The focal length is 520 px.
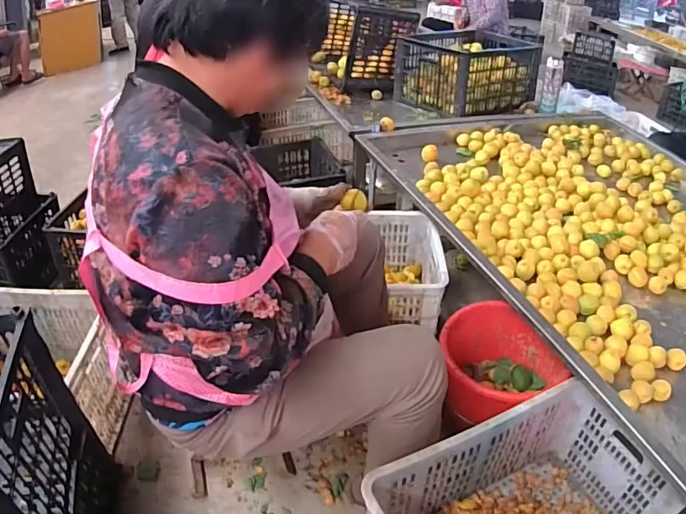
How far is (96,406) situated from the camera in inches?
41.82

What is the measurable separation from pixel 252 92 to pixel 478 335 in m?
0.808

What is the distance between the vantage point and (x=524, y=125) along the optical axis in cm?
168.6

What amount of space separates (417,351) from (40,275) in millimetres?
1418

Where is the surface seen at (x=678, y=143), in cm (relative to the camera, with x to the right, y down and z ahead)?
(137.7, -50.6, 179.2)

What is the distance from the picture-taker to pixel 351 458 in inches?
43.61

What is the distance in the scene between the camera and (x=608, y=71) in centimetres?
360.0

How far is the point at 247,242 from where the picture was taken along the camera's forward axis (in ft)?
1.962

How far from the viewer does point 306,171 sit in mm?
1895

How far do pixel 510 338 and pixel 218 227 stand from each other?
0.876 meters

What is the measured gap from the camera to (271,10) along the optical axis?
1.914 ft

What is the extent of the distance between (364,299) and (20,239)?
47.49 inches

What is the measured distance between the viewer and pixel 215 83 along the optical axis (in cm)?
63.2

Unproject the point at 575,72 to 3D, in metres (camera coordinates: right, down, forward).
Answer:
(1.961, -1.643, 3.955)

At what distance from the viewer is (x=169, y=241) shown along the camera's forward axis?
544 mm

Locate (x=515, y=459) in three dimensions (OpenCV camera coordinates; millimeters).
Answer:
(370, 443, 1018)
